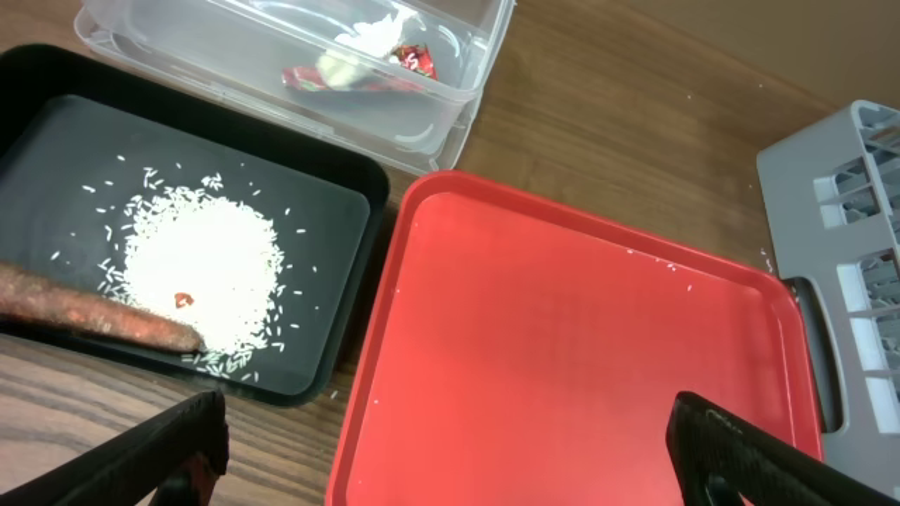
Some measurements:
* **gripper lateral delta to the red tray seen at (554, 316):** right 88 mm
* **fingertip-to-brown stick seen at (38, 301) lateral offset:** left 241 mm
* **the black tray seen at (89, 114) offset from fingertips:** left 269 mm, up 18 mm, forward 276 mm
* **the brown stick seen at (38, 301) forward offset from the gripper tips along the gripper's axis:** 154 mm
